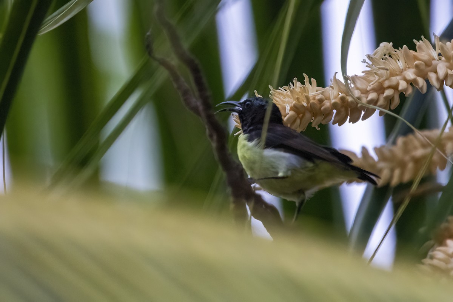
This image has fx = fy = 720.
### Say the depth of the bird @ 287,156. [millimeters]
417

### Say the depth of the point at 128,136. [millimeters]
308

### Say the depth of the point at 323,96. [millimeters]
311

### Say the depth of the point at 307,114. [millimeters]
314

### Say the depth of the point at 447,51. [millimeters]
295

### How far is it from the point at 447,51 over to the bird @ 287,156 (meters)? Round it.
0.14

